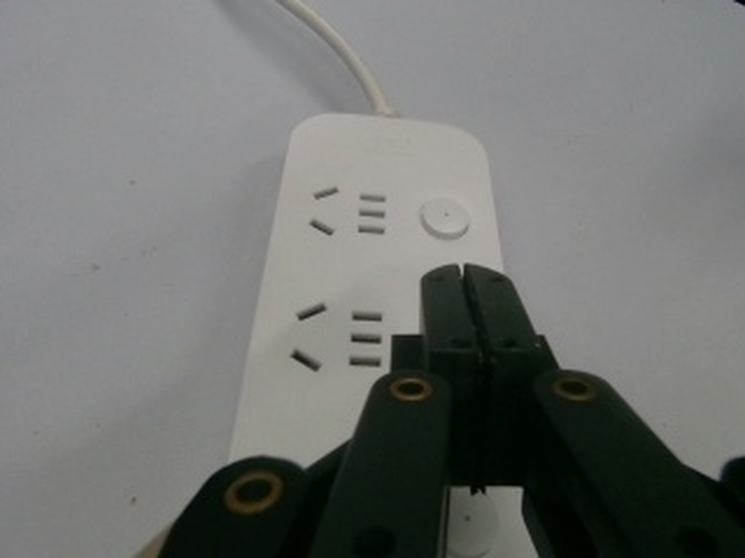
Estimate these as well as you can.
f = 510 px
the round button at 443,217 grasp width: 1.4 cm.
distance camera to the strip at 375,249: 14.4 cm.
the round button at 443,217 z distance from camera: 15.2 cm.
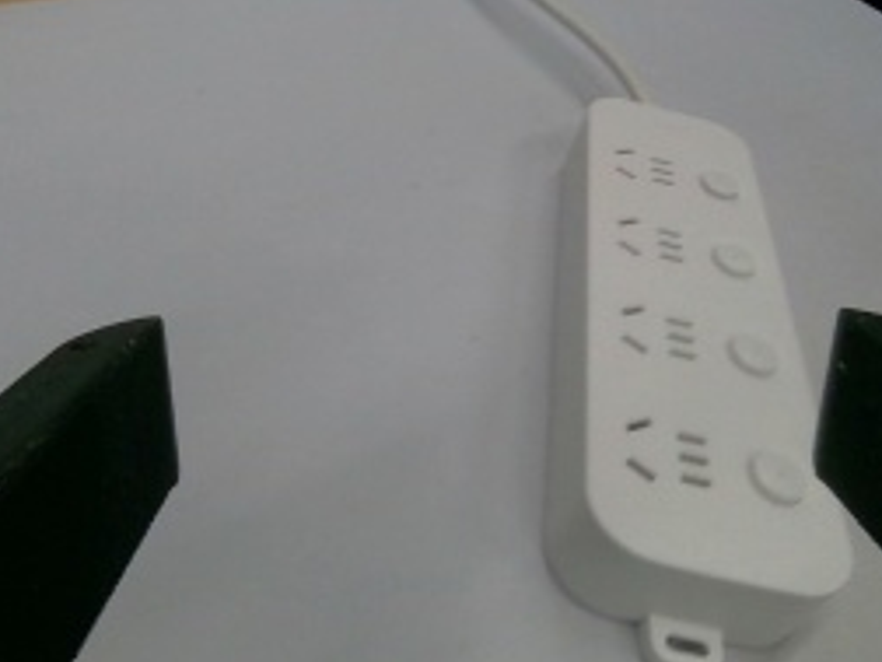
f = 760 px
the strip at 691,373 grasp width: 7.8 cm.
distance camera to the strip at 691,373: 21.3 cm.
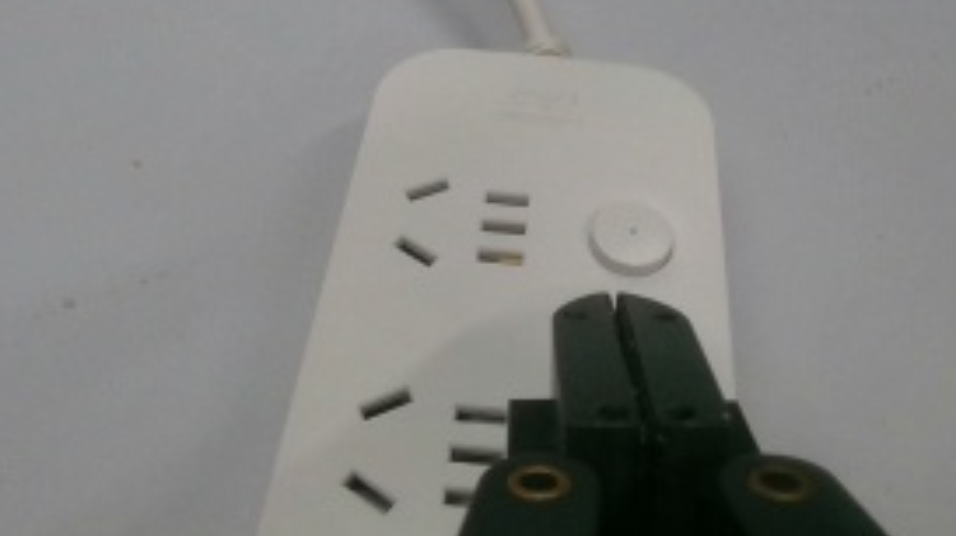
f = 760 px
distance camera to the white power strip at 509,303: 12.4 cm.
